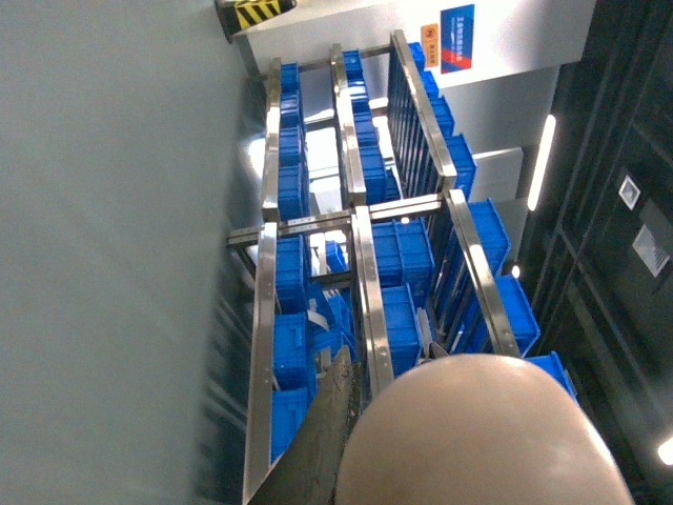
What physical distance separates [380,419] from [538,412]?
0.097ft

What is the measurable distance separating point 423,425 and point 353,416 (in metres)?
0.015

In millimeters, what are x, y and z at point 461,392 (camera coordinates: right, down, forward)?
(22, 26, 82)

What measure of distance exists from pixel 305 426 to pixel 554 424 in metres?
0.046

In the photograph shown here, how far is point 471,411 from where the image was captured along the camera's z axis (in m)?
0.079

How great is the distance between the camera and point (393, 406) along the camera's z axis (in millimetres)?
84

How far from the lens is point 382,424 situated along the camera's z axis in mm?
82

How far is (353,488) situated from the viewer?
0.247 ft

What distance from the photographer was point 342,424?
0.083m

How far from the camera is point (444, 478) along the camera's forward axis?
72 millimetres

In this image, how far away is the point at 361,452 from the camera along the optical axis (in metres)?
0.078

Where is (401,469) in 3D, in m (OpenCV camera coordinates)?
(0.010, 0.037, 0.074)

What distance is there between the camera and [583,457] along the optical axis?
72mm

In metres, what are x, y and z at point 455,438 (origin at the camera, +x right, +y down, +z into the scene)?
(0.020, 0.032, 0.075)

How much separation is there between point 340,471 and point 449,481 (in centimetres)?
2.0

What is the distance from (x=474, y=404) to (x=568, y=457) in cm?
1.7

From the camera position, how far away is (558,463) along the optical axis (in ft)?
0.232
